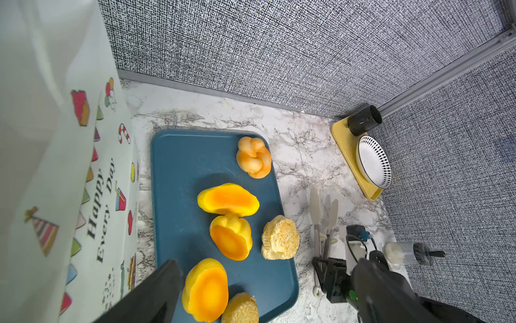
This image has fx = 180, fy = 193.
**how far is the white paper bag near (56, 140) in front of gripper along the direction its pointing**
2.4 centimeters.

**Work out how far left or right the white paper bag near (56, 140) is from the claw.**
Left: 10.4 centimeters.

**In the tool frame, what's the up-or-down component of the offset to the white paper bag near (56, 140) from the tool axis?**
Up: 5.7 centimeters.

